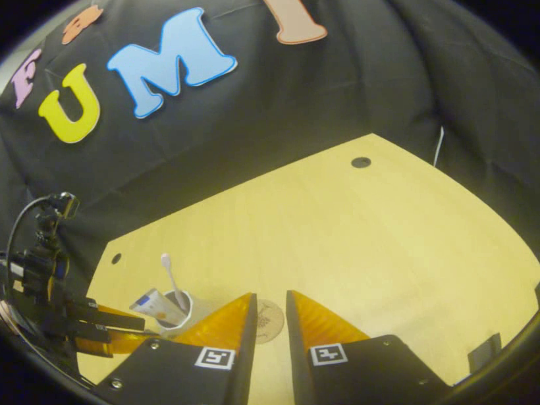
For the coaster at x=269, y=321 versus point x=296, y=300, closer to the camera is point x=296, y=300.
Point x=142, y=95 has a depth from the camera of 49.3 cm.
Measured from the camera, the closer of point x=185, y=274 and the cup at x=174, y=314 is the cup at x=174, y=314.
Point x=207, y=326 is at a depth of 9.4 cm.
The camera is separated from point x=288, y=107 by 57.9 cm.
